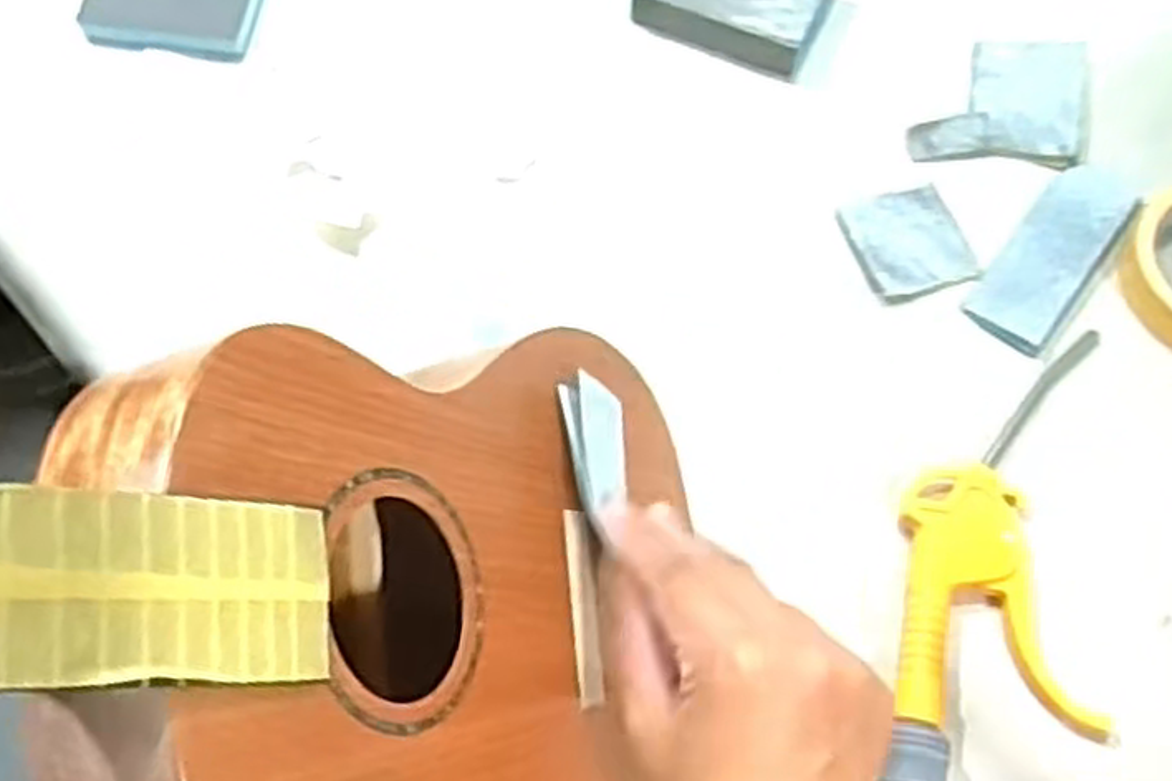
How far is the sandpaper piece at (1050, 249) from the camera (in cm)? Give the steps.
Edge pixels: (1114, 173), (996, 337)
Physical size ≈ 10.2 cm
Size in the image = sqrt((1114 - 996)^2 + (337 - 173)^2) = 202 px
Focal length ≈ 1160 px
Distance from the camera = focal length * physical size / size in the image = 1160 * 10.2 / 202 = 58.6 cm
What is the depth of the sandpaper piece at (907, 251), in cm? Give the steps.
Edge pixels: (882, 192), (932, 292)
Physical size ≈ 5.7 cm
Size in the image = sqrt((932 - 882)^2 + (292 - 192)^2) = 112 px
Distance from the camera = focal length * physical size / size in the image = 1160 * 5.7 / 112 = 59.0 cm
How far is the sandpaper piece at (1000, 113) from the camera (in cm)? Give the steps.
Edge pixels: (907, 130), (1088, 130)
Physical size ≈ 9.7 cm
Size in the image = 1088 - 907 = 181 px
Distance from the camera = focal length * physical size / size in the image = 1160 * 9.7 / 181 = 62.2 cm
